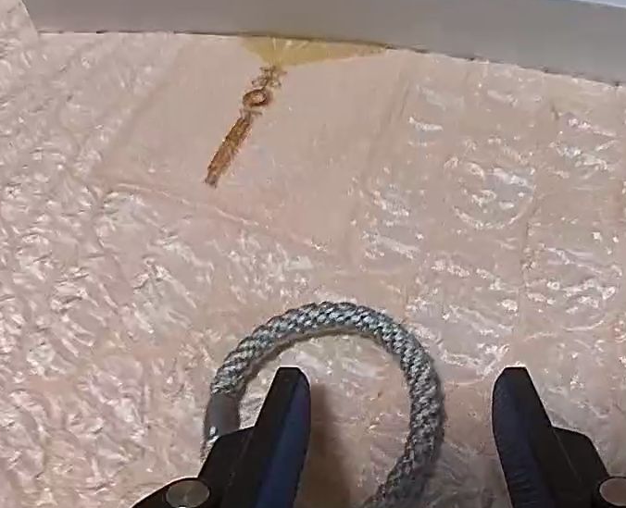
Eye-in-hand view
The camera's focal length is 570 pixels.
Q: How far is point (621, 204) from me, looking through this camera?
A: 147 millimeters.
Q: How far is point (454, 167) from me, looking through this camera?
A: 167 millimeters.
Q: How far is point (449, 18) from me, looking through this camera?
A: 187 millimeters.
